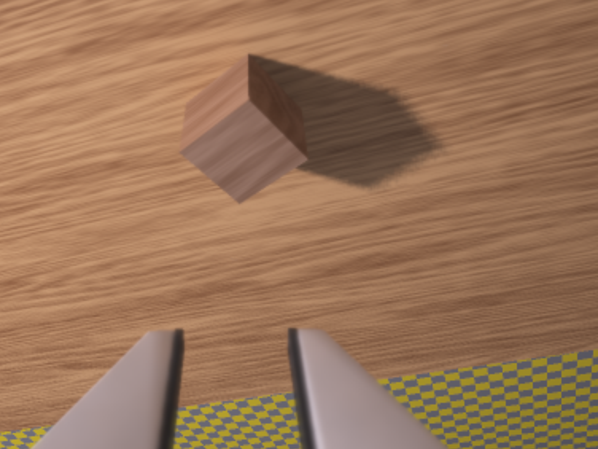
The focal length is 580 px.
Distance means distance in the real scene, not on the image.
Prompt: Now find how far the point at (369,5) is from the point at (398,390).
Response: approximately 26.2 cm

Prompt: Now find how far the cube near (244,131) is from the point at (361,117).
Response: approximately 6.0 cm

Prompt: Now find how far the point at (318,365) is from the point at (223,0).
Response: approximately 15.3 cm

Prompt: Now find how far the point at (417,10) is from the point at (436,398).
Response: approximately 27.1 cm

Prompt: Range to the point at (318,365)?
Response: approximately 9.0 cm

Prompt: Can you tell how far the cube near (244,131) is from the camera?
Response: approximately 20.2 cm

